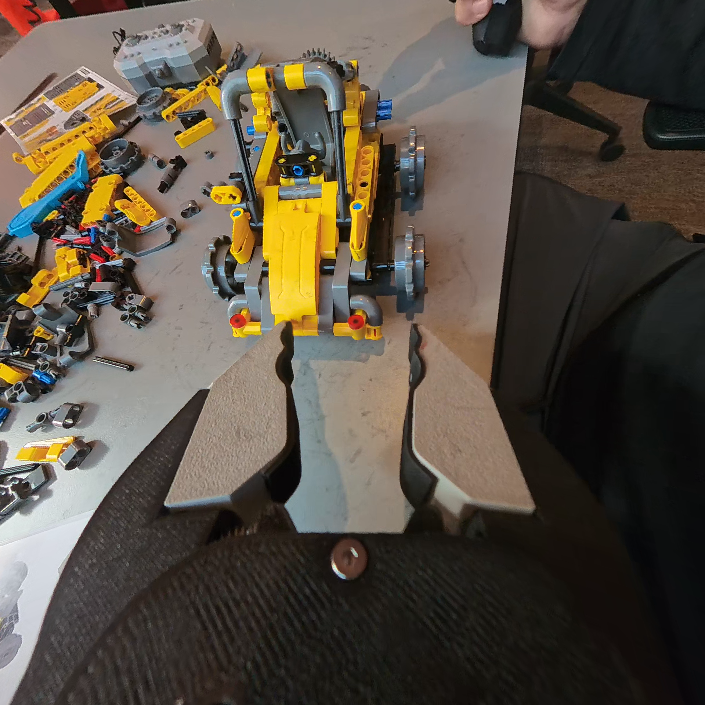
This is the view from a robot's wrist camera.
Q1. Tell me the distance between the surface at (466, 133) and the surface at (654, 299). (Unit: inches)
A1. 6.9 in

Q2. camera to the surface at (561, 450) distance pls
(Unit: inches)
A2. 7.8 in

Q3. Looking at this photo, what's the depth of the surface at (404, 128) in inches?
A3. 9.4 in

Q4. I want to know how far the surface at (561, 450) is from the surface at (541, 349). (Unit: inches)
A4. 3.2 in

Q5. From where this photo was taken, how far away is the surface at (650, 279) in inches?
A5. 9.1 in

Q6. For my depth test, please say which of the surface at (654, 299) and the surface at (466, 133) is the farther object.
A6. the surface at (466, 133)

